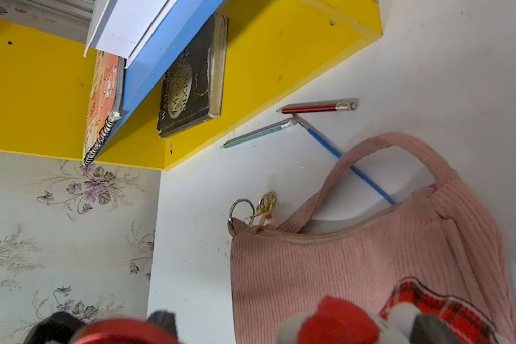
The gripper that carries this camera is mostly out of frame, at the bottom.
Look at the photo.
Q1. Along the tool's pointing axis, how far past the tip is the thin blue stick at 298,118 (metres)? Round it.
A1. 0.27 m

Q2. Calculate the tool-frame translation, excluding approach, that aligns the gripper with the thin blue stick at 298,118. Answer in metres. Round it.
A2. 0.01 m right and 0.06 m down

